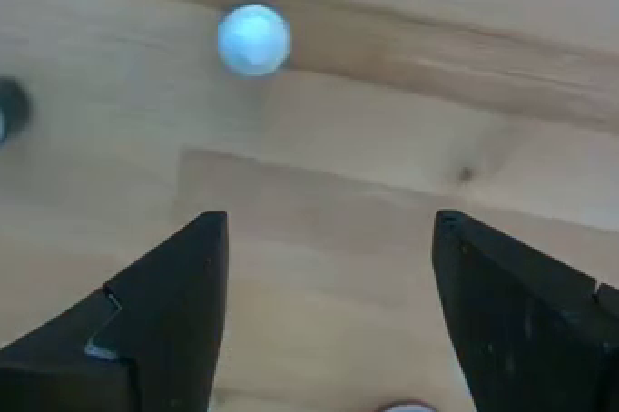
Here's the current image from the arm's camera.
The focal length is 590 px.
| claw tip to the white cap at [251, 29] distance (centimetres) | 6.0 |
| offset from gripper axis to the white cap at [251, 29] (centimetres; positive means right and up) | (-1.9, 3.1) |
